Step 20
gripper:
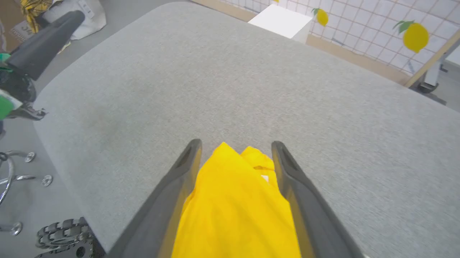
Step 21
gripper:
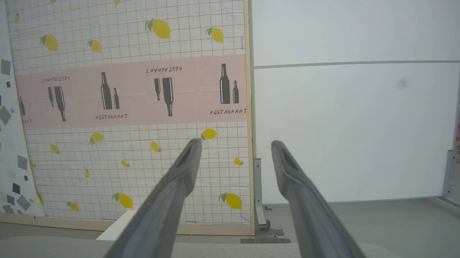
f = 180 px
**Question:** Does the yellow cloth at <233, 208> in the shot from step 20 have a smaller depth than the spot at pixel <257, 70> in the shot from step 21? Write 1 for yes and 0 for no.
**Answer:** 1

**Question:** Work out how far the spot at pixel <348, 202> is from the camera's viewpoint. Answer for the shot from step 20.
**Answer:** about 209 mm

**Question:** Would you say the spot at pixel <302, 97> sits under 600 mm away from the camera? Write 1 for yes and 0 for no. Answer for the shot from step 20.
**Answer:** 1

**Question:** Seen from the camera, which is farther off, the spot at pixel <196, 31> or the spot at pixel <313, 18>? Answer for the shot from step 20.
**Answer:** the spot at pixel <313, 18>

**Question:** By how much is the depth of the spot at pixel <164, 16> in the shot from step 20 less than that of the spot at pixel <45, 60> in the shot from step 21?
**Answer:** 387 mm

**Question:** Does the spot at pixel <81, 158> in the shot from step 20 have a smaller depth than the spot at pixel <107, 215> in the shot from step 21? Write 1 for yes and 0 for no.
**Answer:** 1

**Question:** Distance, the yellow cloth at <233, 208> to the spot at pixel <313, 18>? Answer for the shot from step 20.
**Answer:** about 896 mm

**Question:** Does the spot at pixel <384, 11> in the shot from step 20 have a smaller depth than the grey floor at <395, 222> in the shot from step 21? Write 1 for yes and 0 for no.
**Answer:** 1

